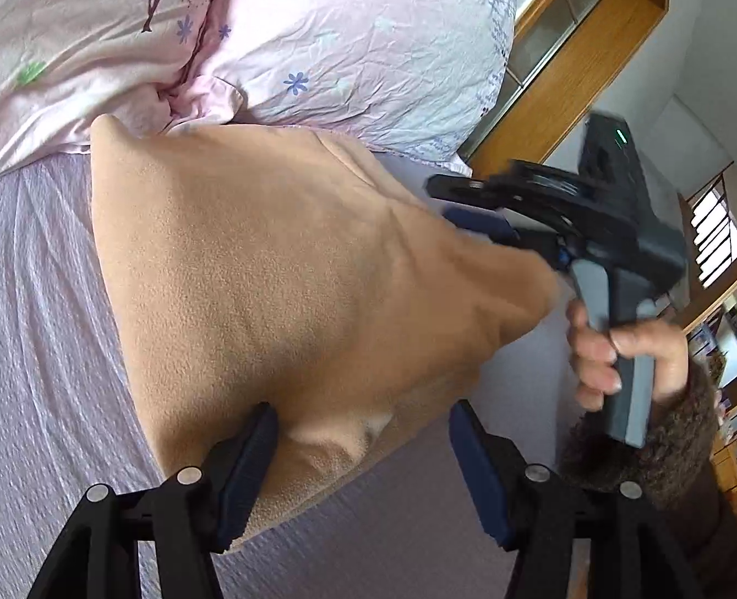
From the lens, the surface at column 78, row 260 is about 13 cm away.
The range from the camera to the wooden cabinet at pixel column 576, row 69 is 119 cm.
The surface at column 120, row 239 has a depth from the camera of 12 cm.
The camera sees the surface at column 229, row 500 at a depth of 6 cm.
